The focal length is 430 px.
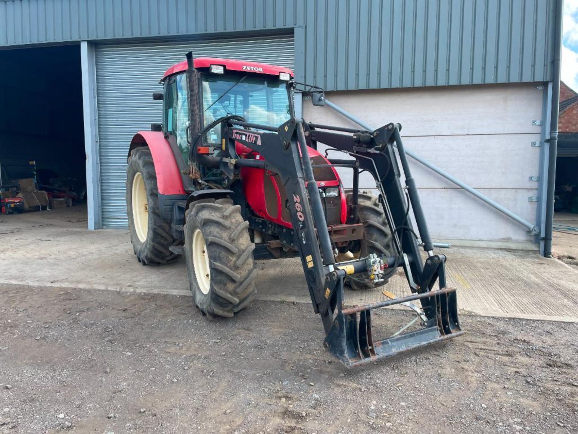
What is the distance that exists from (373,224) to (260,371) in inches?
82.7

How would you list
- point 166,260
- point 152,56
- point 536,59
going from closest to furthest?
point 166,260 → point 536,59 → point 152,56

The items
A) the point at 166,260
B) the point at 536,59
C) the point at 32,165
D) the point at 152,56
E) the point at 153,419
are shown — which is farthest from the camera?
the point at 32,165

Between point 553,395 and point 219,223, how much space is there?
286cm

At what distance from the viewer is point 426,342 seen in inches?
130

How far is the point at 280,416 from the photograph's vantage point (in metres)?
2.69

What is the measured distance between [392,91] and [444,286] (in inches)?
220

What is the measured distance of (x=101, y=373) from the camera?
10.7ft

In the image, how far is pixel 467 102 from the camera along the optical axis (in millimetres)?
8008

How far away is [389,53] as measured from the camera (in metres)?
8.05

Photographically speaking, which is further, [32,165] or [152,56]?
[32,165]

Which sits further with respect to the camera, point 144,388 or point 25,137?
point 25,137

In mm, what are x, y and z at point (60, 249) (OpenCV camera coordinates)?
(-4044, 572, 7668)

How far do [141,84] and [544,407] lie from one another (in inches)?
371

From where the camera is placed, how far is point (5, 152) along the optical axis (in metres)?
16.8

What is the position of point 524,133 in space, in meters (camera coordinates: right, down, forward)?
(4.25, -1.51, 7.82)

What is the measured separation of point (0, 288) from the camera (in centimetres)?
531

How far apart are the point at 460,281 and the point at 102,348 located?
4.34m

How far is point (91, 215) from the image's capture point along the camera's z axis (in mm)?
9781

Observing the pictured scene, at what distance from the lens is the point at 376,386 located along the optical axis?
301 centimetres

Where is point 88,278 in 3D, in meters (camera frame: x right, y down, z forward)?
(-2.64, 0.82, 5.72)

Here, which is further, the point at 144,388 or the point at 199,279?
the point at 199,279

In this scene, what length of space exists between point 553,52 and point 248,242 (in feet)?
22.2
